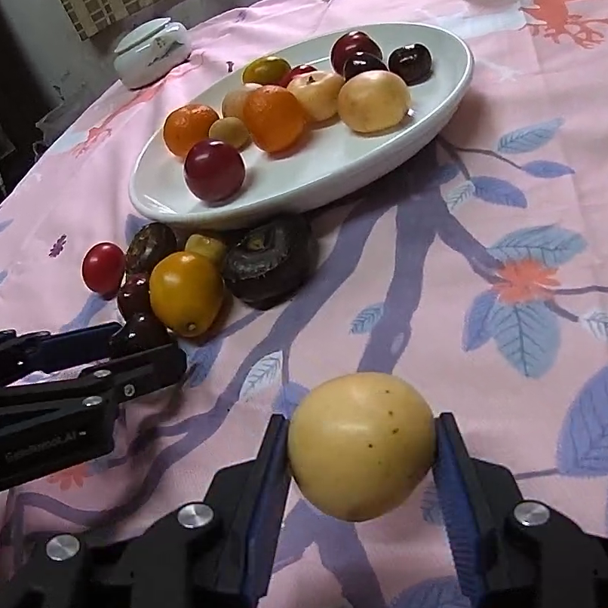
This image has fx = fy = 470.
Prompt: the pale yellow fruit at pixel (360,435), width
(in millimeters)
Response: 36

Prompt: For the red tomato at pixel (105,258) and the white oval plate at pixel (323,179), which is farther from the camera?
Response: red tomato

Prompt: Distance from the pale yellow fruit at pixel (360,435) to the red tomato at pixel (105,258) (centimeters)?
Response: 24

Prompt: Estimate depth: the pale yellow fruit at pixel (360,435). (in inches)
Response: 4

